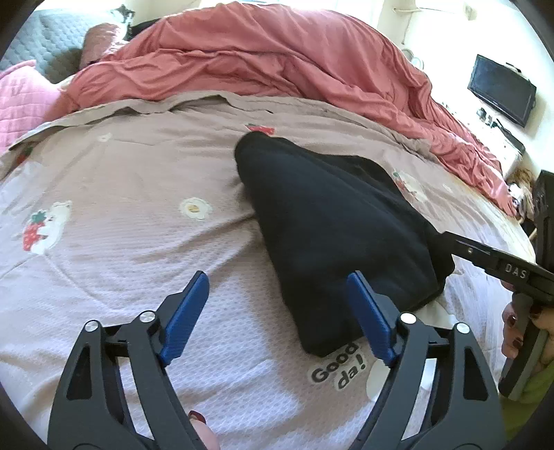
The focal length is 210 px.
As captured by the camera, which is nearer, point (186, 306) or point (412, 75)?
point (186, 306)

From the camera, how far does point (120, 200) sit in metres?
0.202

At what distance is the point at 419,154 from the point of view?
0.548m

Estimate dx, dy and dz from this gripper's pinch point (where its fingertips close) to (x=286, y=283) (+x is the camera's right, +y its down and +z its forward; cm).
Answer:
(0.7, 0.9, 1.5)

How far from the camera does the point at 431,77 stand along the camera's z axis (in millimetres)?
1696

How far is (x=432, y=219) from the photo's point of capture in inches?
11.70

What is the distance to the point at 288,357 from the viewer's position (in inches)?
5.05

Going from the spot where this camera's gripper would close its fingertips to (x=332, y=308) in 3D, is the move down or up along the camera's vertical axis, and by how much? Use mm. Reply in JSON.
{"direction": "down", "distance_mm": 19}

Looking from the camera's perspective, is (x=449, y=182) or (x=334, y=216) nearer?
(x=334, y=216)

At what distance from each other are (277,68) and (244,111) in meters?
0.194

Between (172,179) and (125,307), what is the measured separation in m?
0.169

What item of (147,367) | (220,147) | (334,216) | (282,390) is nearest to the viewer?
(147,367)

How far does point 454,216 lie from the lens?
1.060 ft

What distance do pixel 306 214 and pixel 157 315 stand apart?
0.409 feet

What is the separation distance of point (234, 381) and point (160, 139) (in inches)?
13.94

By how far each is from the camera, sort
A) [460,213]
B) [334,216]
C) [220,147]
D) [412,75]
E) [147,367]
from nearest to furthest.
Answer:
[147,367], [334,216], [220,147], [460,213], [412,75]

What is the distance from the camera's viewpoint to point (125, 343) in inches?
2.05

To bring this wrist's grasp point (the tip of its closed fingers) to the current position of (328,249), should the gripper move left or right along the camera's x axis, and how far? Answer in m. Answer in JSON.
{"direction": "right", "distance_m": 0.035}

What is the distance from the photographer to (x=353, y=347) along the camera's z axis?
137mm

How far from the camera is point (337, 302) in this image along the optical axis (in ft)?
0.402

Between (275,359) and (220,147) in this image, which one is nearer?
(275,359)

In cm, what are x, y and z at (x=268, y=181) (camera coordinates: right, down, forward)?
(-0.7, -3.6, 19.2)

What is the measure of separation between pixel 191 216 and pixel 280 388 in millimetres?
177

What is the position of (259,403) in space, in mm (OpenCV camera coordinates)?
(-11, 116, 99)

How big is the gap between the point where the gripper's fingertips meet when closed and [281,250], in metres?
0.029

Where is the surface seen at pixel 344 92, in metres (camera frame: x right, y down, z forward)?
(0.191, -0.361, 0.502)

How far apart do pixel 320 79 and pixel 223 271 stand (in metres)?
0.568
